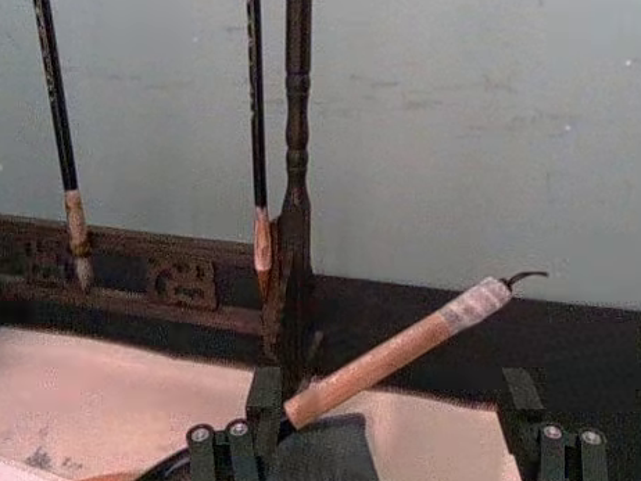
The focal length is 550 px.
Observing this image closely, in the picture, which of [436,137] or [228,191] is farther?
[228,191]

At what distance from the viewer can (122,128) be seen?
0.535 m

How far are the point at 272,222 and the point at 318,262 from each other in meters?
0.223

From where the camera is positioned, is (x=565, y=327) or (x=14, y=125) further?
(x=14, y=125)

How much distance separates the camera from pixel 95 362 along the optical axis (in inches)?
16.03

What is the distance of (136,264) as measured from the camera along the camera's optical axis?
379 mm

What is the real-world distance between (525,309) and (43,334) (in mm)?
386

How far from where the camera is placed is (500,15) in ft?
1.300

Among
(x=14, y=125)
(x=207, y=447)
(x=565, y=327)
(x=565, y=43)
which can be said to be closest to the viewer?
(x=207, y=447)

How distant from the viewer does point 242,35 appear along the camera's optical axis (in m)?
0.462

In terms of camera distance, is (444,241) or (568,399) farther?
(444,241)

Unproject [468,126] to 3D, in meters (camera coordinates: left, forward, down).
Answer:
(-0.122, 0.438, -0.094)

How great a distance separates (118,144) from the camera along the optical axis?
1.784 feet

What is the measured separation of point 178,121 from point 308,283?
0.839 feet

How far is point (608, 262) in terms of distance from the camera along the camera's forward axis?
450 mm

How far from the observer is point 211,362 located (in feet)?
1.321

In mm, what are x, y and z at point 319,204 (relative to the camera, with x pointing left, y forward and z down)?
(0, 507, -34)

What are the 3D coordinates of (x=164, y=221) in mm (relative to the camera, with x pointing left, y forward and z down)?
(156, 566, -20)

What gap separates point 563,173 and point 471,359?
0.170 metres

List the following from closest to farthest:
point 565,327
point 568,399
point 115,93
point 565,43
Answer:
point 568,399 < point 565,43 < point 565,327 < point 115,93

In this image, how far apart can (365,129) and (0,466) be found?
339mm

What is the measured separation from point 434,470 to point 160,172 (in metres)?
0.377

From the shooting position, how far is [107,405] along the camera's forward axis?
1.212ft
